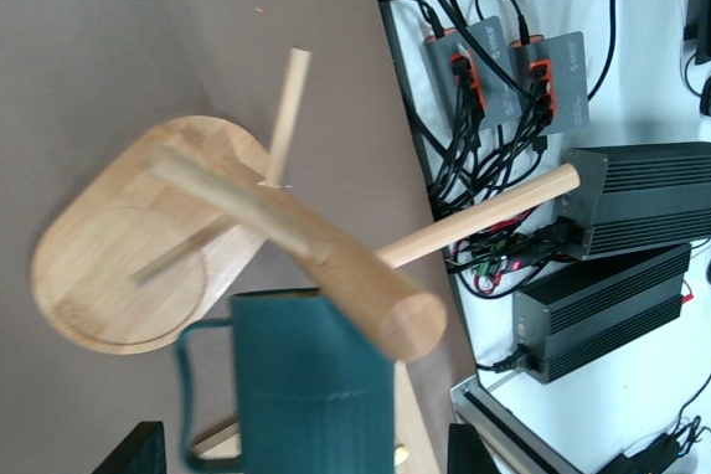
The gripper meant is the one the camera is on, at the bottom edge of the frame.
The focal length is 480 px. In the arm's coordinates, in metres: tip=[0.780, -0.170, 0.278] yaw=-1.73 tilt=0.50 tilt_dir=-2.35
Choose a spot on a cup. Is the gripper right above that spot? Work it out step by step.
Cup: pixel (308, 402)
Where the gripper would land: (267, 382)
Offset right in the image ≈ 0.013 m
Offset up in the image ≈ -0.008 m
Image right, in the arm's axes = (cos(yaw), sin(yaw)) = (cos(-1.73), sin(-1.73)) = (-0.159, -0.987)
Image up, in the arm's axes = (-sin(yaw), cos(yaw)) = (0.987, -0.159)
Move = offset right * image right + offset up * image up = 0.013 * (-0.159, -0.987) + (-0.008) * (0.987, -0.159) = (-0.010, -0.012) m
Target = tip + move = (0.780, -0.170) + (-0.010, -0.012) = (0.770, -0.182) m
Distance to move = sqrt((-0.010)^2 + (-0.012)^2) = 0.016 m
Lined up (within 0.02 m)? 0.016 < 0.02, so yes
